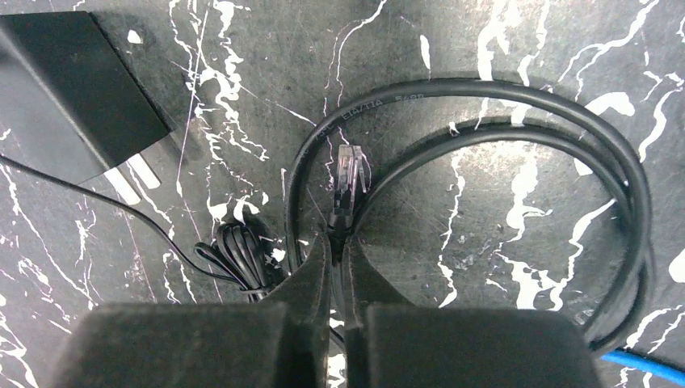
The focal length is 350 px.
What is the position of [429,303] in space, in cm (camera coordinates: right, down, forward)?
(4.1, 5.1, 16.8)

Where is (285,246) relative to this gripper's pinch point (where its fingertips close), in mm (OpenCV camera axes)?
(-19, 5, 14)

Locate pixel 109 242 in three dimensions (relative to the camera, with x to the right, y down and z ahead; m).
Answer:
(-0.120, 0.023, 0.178)

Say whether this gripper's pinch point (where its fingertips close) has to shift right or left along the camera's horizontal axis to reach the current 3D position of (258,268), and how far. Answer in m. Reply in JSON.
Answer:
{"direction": "left", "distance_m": 0.030}

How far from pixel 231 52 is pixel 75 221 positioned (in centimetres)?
12.5

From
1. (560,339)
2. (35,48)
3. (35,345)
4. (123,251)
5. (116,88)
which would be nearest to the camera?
(560,339)

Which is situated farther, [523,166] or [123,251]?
[123,251]

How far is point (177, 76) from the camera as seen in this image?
12.9 cm

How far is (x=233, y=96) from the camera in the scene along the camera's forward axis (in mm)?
130

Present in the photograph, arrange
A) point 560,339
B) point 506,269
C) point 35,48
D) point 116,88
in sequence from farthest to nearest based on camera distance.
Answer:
point 506,269 > point 116,88 > point 35,48 > point 560,339

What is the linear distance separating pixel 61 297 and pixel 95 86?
15.9cm

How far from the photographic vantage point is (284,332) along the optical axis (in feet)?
0.13

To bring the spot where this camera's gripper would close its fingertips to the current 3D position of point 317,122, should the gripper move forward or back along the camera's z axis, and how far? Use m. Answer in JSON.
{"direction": "back", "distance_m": 0.019}

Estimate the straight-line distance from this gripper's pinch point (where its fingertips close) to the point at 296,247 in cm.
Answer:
1.8

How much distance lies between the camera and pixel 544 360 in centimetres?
3.1

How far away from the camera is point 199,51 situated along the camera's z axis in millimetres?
123

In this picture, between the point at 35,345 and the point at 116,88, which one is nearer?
the point at 116,88

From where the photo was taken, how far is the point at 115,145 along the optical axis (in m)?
0.12

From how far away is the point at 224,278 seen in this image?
0.558ft

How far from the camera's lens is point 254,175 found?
0.15 meters

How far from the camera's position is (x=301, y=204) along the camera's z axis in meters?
0.15

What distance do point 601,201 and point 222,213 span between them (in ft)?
0.51

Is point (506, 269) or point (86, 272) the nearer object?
point (506, 269)

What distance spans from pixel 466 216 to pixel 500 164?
2.5 cm

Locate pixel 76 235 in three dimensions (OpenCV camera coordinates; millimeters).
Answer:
(-138, 20, 179)

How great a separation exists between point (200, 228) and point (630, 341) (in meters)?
0.21
